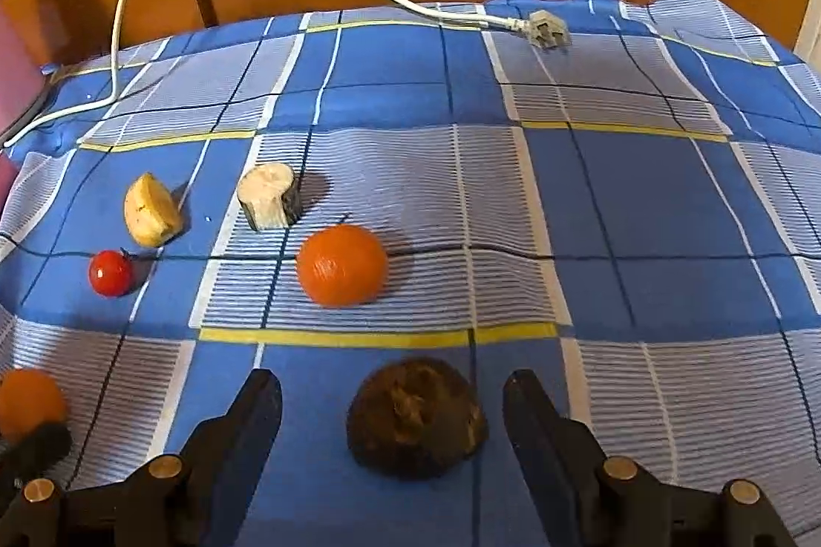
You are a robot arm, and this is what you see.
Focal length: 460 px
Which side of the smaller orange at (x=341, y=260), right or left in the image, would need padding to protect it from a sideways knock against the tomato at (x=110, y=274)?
left
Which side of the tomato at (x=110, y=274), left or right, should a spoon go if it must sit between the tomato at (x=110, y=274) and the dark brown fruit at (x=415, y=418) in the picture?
right
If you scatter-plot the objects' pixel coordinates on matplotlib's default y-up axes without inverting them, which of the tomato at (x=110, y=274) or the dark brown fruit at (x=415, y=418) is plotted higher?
the dark brown fruit
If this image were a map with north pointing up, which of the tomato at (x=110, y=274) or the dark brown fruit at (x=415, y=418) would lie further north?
the tomato
